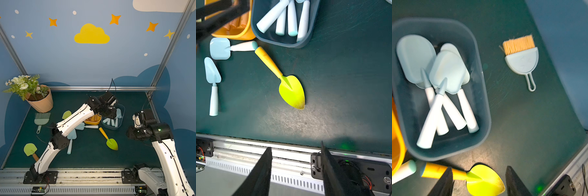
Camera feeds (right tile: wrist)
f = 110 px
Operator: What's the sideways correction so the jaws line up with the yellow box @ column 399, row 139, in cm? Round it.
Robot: I'd say 13 cm left.
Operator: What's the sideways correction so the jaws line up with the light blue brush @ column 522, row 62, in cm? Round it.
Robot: I'd say 13 cm right.
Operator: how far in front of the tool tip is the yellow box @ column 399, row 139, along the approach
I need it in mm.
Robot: The yellow box @ column 399, row 139: 70 mm.
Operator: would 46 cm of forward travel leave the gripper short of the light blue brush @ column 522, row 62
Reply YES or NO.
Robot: NO
